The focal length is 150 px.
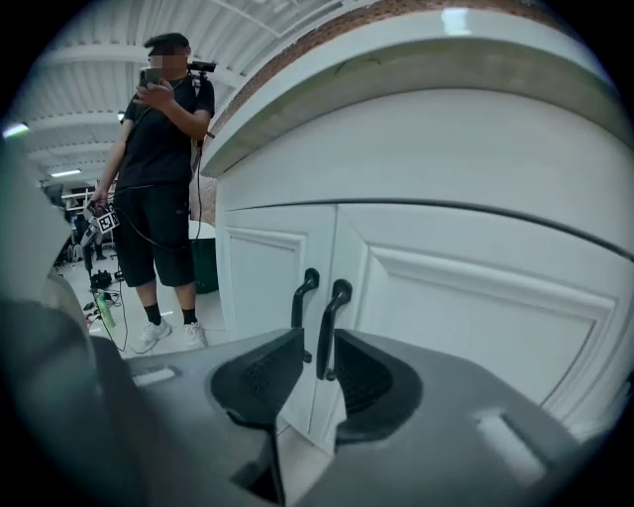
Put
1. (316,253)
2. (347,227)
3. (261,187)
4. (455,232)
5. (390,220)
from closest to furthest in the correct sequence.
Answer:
(455,232) < (390,220) < (347,227) < (316,253) < (261,187)

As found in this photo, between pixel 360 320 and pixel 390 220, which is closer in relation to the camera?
pixel 390 220

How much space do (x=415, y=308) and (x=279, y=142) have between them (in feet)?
0.686

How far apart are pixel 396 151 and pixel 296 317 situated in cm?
16.2

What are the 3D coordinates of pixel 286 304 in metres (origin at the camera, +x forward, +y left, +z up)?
(0.172, 0.038, -0.061)

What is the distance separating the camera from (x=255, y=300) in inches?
8.58

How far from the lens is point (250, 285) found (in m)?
0.222

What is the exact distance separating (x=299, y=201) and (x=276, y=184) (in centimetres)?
4.5

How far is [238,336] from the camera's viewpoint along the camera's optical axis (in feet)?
1.001

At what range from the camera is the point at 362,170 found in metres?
0.100

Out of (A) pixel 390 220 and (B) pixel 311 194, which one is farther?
(B) pixel 311 194

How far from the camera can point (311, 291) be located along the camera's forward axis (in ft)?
0.458

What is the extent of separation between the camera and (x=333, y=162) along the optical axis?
113 mm

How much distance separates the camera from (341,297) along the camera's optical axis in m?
0.120

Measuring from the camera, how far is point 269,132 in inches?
5.79

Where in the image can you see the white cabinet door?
[467,328]

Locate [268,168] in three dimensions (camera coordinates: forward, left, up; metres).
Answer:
(0.165, 0.061, 0.103)

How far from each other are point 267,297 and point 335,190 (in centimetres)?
15.9
